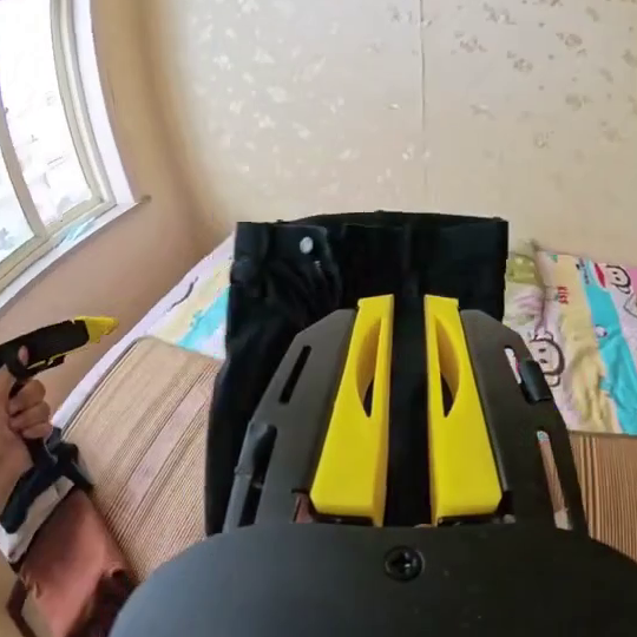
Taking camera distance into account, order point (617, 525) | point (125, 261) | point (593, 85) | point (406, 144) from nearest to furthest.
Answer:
1. point (617, 525)
2. point (593, 85)
3. point (406, 144)
4. point (125, 261)

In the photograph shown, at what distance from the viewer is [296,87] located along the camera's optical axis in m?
1.169

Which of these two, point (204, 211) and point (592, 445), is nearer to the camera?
point (592, 445)

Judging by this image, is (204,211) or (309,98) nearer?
(309,98)

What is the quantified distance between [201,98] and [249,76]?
1.070ft

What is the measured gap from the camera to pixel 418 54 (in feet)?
2.927

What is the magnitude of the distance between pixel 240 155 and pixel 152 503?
1450 mm

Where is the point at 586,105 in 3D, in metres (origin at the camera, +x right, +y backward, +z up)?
(0.852, -0.710, 0.738)

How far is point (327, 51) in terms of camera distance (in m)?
1.021

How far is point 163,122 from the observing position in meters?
1.579

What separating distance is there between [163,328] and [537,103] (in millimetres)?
1615

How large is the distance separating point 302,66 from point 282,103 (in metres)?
0.182

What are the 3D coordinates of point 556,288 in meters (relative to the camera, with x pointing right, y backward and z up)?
(0.871, -1.001, 0.111)

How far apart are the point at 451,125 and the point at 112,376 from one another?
153.2cm

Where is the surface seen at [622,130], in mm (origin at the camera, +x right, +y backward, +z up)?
(1000, -686, 671)

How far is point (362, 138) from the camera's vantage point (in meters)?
1.188

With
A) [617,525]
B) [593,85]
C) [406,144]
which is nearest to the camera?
[617,525]

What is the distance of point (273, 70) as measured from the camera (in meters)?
1.160

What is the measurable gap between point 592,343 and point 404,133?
1019mm

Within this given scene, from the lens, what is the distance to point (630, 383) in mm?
661

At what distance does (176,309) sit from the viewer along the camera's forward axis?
1362 mm

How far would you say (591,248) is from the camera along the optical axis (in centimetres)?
101.1

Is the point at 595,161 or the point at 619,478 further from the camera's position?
the point at 595,161
